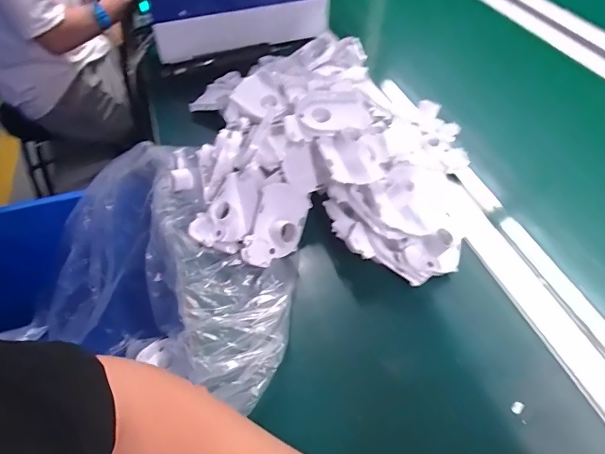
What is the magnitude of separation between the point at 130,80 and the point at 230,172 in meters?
0.503

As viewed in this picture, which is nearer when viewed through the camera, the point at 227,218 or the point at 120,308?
the point at 227,218

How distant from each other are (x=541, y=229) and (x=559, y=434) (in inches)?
58.98

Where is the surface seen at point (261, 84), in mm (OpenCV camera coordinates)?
(-56, -194, 581)

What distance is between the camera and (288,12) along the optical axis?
76.1cm

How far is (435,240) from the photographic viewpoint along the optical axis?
0.490 metres

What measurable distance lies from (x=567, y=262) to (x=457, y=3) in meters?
0.988

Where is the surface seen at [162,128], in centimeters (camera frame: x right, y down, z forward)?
(-24.6, -17.2, 73.4)

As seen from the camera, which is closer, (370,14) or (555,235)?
(370,14)

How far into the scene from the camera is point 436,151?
0.607 m

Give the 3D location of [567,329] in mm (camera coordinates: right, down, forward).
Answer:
(295, 114, 497)

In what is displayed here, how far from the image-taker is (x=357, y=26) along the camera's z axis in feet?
4.806

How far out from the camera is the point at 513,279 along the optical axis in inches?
20.47

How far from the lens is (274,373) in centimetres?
41.4

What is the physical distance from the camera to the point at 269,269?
500 mm

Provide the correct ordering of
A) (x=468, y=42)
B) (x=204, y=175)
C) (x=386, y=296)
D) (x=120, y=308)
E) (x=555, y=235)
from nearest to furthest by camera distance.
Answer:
(x=386, y=296) → (x=204, y=175) → (x=120, y=308) → (x=468, y=42) → (x=555, y=235)

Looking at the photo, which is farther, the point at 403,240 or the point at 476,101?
the point at 476,101

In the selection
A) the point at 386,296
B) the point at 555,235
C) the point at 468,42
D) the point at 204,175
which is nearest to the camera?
the point at 386,296

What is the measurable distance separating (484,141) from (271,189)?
4.160 ft

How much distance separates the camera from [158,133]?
73.0cm

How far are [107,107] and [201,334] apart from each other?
874 mm

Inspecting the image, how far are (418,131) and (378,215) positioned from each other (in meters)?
0.202

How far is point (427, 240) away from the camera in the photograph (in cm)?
48.9
